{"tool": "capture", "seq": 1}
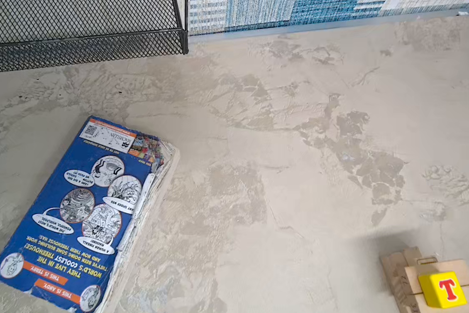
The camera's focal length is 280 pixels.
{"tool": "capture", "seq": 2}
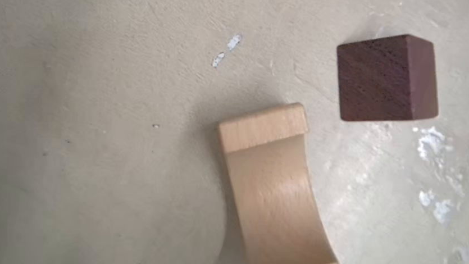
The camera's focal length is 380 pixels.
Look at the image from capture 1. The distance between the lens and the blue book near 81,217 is three hundred twelve millimetres.
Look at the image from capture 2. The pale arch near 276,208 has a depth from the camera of one hundred forty-two millimetres.
